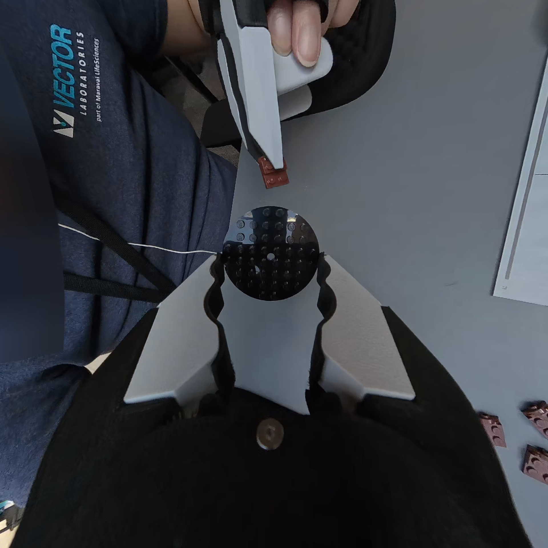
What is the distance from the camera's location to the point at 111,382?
6.4cm

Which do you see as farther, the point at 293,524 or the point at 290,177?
the point at 290,177

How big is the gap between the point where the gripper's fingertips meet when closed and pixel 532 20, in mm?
284

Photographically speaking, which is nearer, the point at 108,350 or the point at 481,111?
the point at 481,111

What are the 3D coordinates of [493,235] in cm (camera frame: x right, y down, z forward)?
(17.4, -3.1, 18.2)

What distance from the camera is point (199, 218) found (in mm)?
309

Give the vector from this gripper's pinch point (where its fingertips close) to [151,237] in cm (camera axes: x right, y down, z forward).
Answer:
(-14.1, -2.9, 11.5)

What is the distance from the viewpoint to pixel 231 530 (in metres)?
0.038

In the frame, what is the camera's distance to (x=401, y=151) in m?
0.224

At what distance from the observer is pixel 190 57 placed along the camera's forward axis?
1572 millimetres

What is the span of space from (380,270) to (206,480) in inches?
8.56

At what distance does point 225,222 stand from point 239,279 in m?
0.198

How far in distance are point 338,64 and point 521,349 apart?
0.313m

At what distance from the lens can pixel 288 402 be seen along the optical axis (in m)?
0.255

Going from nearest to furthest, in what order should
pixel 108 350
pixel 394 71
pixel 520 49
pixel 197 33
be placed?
pixel 520 49
pixel 394 71
pixel 108 350
pixel 197 33

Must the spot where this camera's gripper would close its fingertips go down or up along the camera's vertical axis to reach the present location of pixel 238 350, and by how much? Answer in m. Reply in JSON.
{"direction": "down", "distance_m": 0.113}

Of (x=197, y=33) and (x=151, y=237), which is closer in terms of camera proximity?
(x=151, y=237)

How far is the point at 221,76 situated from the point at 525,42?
0.245 metres

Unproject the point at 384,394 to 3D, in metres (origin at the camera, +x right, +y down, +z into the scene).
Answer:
(0.029, 0.032, 0.062)

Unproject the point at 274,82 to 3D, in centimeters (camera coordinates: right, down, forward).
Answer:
(0.1, -10.2, 12.3)

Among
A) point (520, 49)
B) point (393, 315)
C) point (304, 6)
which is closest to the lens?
point (393, 315)

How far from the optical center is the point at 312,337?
250mm

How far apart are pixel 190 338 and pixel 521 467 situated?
247 mm

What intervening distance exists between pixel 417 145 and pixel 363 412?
24.7 centimetres

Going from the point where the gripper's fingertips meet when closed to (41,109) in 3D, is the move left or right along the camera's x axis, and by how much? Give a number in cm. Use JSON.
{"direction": "left", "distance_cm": 20.2}

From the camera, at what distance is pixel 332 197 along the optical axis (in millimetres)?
255

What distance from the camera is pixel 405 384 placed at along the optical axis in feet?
0.209
